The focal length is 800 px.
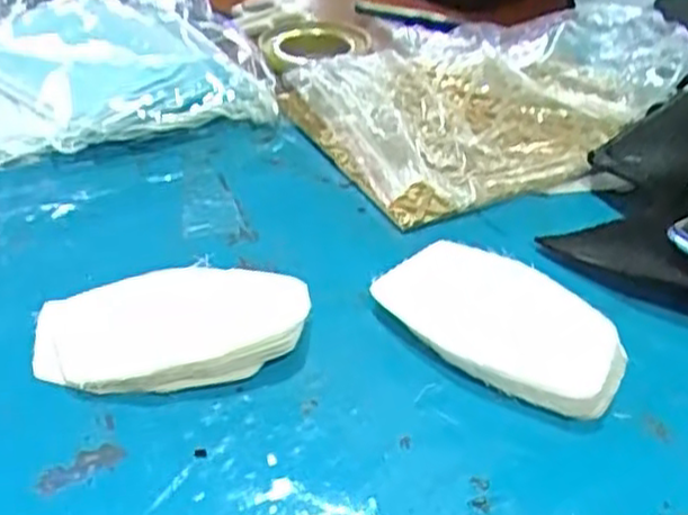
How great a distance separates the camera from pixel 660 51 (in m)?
0.442

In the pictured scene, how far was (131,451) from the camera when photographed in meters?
0.273

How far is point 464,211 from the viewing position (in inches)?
15.23

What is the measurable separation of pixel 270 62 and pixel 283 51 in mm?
14

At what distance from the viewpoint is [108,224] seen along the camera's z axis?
39.0 centimetres

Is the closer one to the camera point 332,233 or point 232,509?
point 232,509

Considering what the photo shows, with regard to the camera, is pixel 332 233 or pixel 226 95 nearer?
pixel 332 233

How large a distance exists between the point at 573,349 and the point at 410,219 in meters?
0.113

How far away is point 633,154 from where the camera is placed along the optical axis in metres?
0.396

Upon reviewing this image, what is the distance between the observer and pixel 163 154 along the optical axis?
44.6cm

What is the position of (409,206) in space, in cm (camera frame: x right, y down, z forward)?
(3.2, -2.5, 38.7)

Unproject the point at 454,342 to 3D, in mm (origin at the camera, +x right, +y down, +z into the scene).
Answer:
(42, 32, 305)

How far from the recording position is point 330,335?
32.5 cm

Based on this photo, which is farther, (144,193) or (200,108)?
(200,108)

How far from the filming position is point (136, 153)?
44.3cm

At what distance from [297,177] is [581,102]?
7.16 inches

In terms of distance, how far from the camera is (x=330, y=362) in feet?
1.011

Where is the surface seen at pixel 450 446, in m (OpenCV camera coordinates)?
(0.037, 0.065, 0.274)

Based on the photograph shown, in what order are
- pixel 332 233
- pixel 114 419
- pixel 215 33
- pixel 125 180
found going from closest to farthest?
pixel 114 419, pixel 332 233, pixel 125 180, pixel 215 33

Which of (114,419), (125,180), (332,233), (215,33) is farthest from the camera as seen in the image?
(215,33)

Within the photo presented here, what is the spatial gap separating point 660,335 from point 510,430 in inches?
3.35

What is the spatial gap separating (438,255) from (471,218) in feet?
0.182

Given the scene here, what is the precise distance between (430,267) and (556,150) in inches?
5.56
